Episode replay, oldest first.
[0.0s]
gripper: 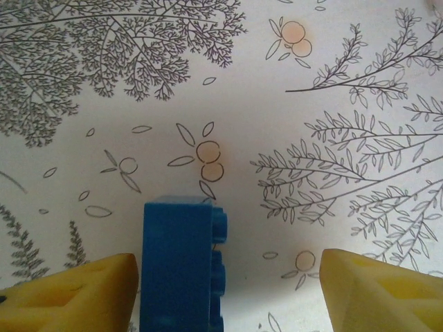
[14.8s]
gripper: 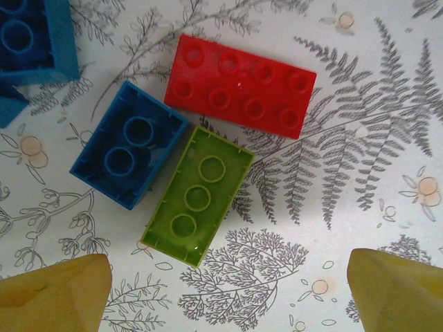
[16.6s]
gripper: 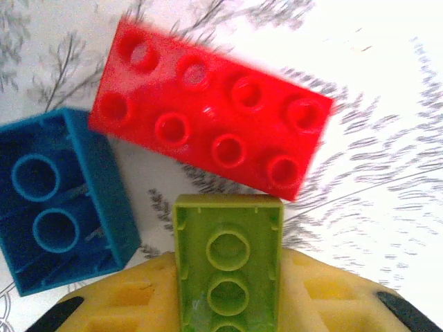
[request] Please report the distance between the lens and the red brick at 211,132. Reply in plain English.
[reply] The depth is 0.074 m.
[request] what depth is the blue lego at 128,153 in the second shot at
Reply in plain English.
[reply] It's 0.124 m away.
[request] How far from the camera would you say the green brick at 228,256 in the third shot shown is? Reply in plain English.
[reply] 0.082 m.
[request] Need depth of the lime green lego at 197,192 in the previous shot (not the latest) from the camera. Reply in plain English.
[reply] Its depth is about 0.133 m.
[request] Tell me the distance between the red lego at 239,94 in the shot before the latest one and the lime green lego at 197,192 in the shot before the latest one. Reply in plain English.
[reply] approx 0.051 m
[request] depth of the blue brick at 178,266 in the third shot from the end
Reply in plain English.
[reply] 0.074 m or so.
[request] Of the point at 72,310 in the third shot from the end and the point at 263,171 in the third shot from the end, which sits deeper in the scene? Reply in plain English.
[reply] The point at 263,171 in the third shot from the end is the farther one.
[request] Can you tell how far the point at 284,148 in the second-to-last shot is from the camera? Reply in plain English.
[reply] Somewhere near 0.143 m.
